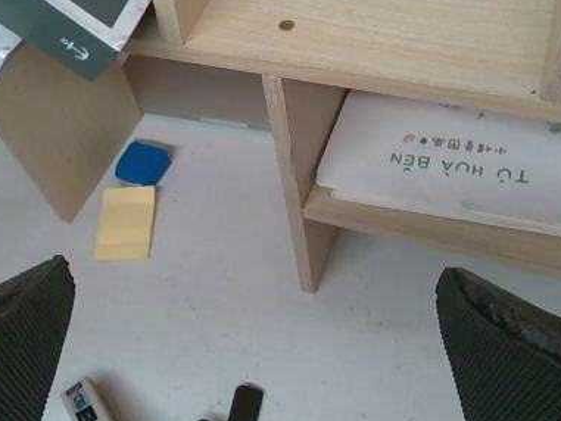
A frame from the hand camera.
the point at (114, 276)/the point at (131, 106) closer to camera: the point at (114, 276)
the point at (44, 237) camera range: 55.3 centimeters
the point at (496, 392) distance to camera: 11.5 centimeters
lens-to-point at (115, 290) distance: 51.0 centimeters
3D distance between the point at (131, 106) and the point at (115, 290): 20.6 centimeters
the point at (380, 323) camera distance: 46.5 centimeters
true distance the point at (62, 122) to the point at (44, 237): 11.7 centimeters
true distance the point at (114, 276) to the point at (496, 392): 44.8 centimeters
